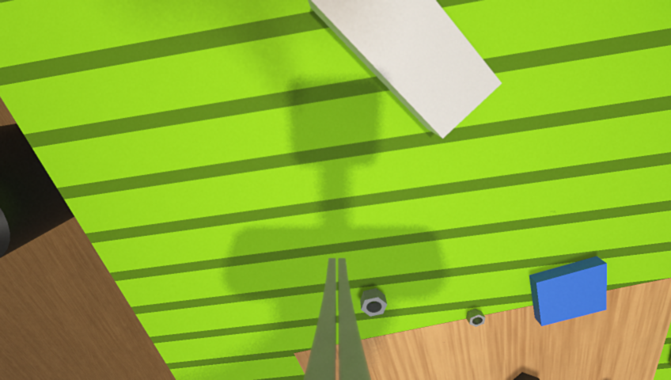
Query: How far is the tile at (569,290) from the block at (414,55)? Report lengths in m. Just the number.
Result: 0.228
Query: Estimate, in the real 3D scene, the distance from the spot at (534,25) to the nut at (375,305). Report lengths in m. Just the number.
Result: 0.223
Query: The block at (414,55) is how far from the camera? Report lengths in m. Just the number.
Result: 0.132
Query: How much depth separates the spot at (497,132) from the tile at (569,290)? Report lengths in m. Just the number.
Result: 0.043
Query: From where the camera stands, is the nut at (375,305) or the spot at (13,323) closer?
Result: nut at (375,305)
